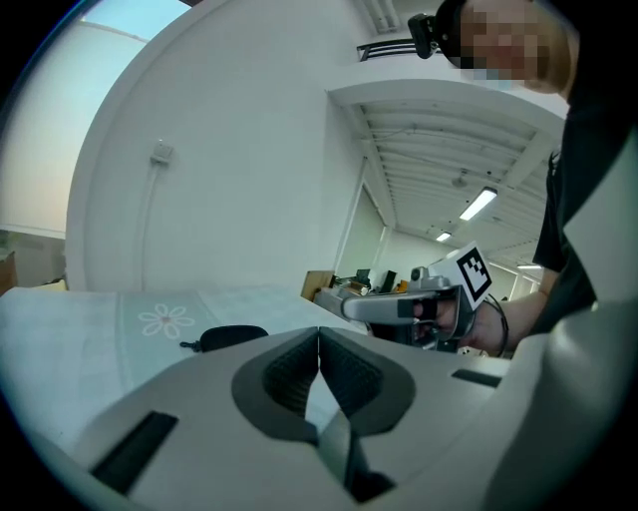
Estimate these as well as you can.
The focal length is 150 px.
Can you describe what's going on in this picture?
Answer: A fisheye view looks past a gripper with dark jaws towards a table covered by a pale cloth with a flower design, where a small black item lies. On the right, a person in a dark top with a device strapped to their head holds another piece of equipment bearing a black-and-white square marker. Behind them are white walls and a ceiling with strip lights.
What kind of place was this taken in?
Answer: A white indoor room, like an office or workshop
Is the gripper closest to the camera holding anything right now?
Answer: No, its dark jaw tips meet with nothing visible held between them.
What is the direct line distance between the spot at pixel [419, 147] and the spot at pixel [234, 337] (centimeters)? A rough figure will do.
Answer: 247 cm
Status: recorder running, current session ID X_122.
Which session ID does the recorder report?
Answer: X_122
